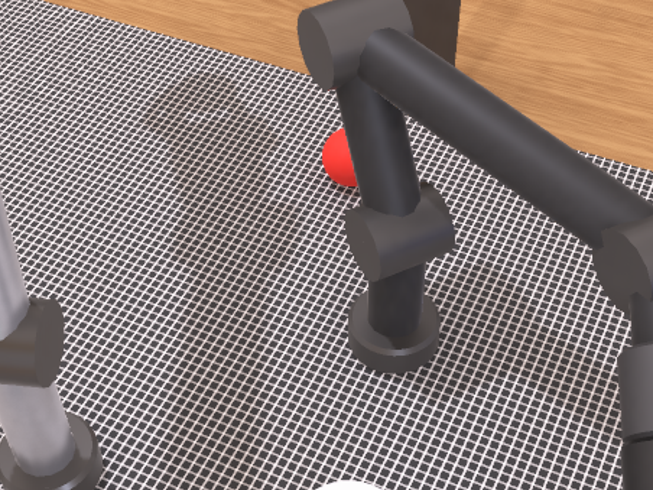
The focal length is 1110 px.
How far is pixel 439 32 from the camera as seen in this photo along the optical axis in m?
2.39

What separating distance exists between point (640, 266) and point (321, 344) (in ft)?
1.23

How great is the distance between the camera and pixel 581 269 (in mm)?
1106

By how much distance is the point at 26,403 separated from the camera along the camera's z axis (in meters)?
0.84

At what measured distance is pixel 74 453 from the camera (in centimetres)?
92.6

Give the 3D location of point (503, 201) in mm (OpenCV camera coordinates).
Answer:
(185, -45, 1172)

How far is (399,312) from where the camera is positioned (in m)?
0.98

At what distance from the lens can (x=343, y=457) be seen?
3.153 feet

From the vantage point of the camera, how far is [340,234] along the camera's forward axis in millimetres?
1143

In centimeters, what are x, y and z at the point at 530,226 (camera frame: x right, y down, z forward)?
(21.0, -1.9, 114.8)

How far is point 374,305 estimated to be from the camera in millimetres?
987

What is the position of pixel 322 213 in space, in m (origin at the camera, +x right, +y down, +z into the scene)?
(-0.004, -0.033, 1.164)

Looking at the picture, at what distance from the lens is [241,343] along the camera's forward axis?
1048 millimetres
